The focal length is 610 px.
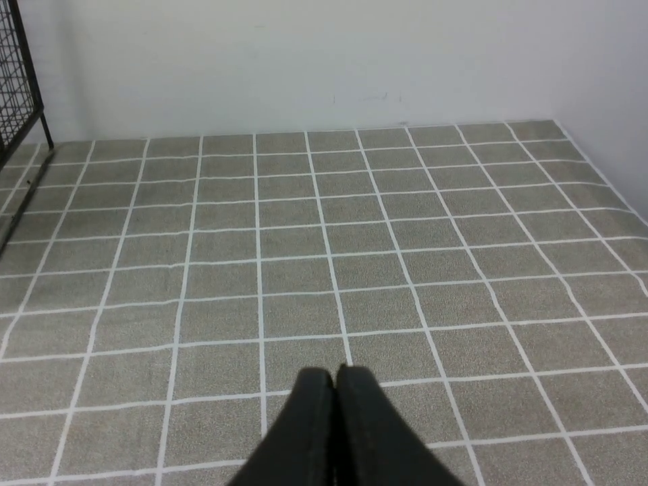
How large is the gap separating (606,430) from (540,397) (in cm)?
3.5

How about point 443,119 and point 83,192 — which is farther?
point 443,119

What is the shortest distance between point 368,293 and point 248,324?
82 millimetres

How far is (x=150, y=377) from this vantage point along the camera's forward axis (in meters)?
0.337

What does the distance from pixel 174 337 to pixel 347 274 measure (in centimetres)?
12.2

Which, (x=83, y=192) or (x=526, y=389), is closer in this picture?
(x=526, y=389)

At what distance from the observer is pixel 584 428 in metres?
0.321

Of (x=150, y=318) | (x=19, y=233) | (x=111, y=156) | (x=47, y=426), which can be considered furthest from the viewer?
(x=111, y=156)

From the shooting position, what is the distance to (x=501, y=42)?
0.554m

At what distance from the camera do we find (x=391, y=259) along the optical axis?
16.83 inches

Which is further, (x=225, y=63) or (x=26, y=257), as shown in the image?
(x=225, y=63)

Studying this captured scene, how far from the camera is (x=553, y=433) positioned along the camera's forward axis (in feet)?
1.044

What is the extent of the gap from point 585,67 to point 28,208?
1.640 feet

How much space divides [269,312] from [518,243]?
190mm

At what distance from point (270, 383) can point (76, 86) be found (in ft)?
1.130

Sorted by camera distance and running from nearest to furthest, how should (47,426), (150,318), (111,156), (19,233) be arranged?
(47,426)
(150,318)
(19,233)
(111,156)

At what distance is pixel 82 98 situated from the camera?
0.538m

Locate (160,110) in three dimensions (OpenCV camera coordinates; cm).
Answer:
(-14.9, -12.1, 55.4)

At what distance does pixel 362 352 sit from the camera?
1.174 ft

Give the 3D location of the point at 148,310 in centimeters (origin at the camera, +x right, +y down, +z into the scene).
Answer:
(-11.0, 4.2, 38.0)

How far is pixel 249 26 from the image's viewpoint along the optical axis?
51.8 cm

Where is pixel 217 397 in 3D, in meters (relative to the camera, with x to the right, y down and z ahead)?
(-0.058, 0.083, 0.328)

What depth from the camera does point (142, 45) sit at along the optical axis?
516 millimetres
